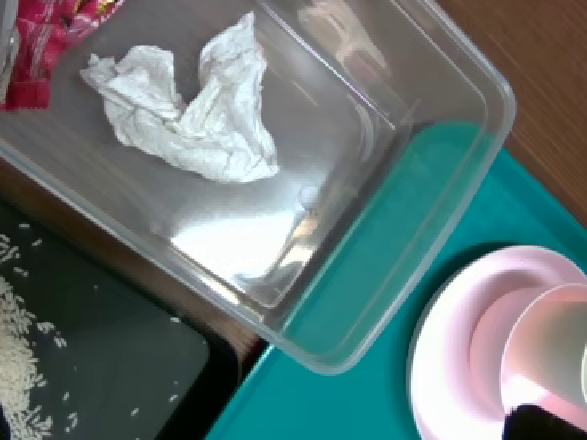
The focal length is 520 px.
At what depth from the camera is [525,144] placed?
1.403 feet

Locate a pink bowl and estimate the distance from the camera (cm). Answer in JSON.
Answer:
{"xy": [519, 359], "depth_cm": 36.5}

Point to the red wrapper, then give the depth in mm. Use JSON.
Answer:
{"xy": [64, 16], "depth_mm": 273}

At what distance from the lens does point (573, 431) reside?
0.08 meters

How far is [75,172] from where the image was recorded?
302mm

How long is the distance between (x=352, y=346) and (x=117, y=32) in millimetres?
227

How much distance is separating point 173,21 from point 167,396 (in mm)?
236

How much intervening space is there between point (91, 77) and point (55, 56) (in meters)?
0.02

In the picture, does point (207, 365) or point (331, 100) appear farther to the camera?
point (331, 100)

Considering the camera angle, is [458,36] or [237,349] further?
[237,349]

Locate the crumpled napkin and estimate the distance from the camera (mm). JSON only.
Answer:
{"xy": [224, 133], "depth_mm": 303}

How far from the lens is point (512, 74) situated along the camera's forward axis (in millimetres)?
421

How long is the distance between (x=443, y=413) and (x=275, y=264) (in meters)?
0.18

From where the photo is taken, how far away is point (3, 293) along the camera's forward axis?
11.36 inches

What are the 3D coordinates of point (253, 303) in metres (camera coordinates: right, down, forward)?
(-0.027, 0.055, 0.343)

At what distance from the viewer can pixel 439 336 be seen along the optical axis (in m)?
0.39

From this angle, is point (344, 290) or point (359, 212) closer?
point (344, 290)

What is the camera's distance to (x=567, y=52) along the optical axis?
0.44 m

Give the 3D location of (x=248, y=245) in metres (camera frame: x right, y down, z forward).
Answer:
(-0.030, 0.017, 0.341)

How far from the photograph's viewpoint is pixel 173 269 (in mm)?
302
